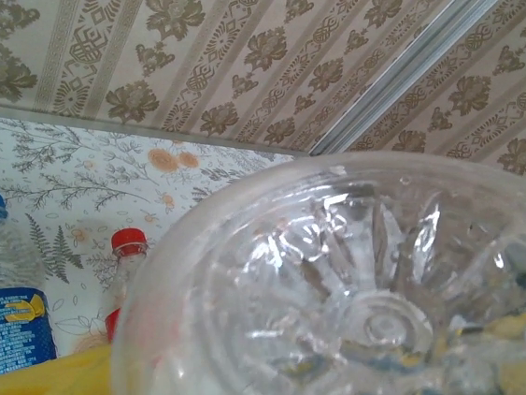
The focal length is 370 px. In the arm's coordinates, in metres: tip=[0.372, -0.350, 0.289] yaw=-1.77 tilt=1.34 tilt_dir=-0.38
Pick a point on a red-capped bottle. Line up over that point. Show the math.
Red-capped bottle: at (125, 253)
Going straight down, the gripper lands: below the picture
Error right in the picture ~ -0.034 m
Error up in the picture ~ 0.183 m
Picture right, in the arm's axes = (cos(yaw), sin(yaw)) = (cos(-1.77), sin(-1.77)) = (-0.198, -0.980)
Picture up, in the arm's axes = (-sin(yaw), cos(yaw)) = (0.980, -0.198)
Move = error right * picture right + error up * picture up = -0.034 * (-0.198, -0.980) + 0.183 * (0.980, -0.198) = (0.186, -0.003) m
New position = tip + move = (0.372, -0.350) + (0.186, -0.003) = (0.558, -0.353) m
Distance to move = sqrt(0.186**2 + (-0.003)**2) = 0.186 m
Already lined up (within 0.02 m)? 0.186 >= 0.02, so no
